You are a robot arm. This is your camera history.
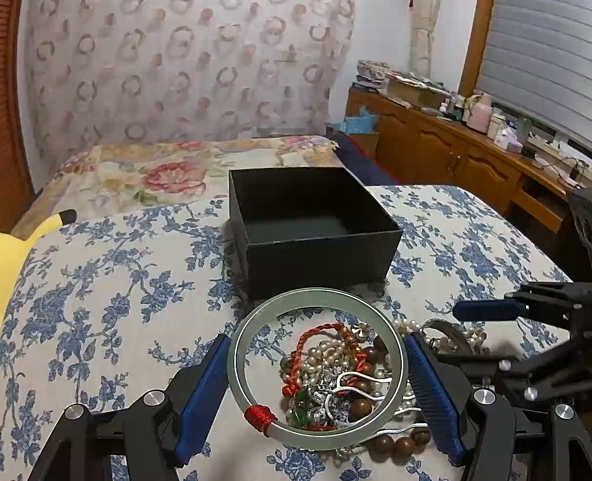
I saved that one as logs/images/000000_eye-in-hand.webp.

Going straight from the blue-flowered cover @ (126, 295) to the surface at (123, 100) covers 1.94m.
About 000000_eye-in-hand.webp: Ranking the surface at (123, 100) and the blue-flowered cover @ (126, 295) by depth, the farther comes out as the surface at (123, 100).
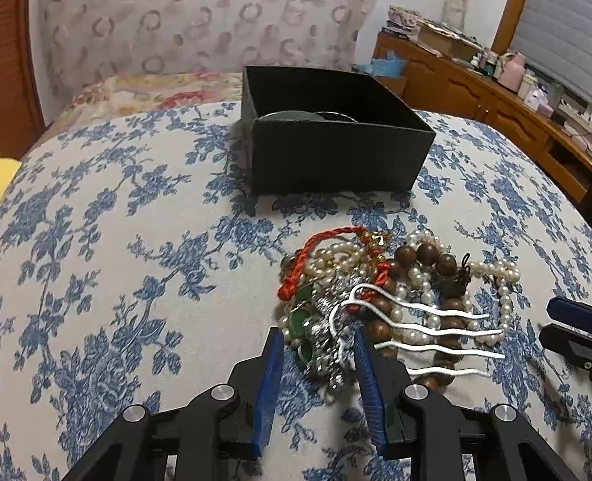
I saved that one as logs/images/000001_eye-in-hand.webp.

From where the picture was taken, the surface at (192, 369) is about 0.12m away.
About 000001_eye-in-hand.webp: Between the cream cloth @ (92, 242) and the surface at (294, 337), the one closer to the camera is the surface at (294, 337).
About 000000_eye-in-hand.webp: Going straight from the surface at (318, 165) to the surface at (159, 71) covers 1.31m.
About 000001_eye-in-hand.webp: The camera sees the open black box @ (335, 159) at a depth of 0.19m.
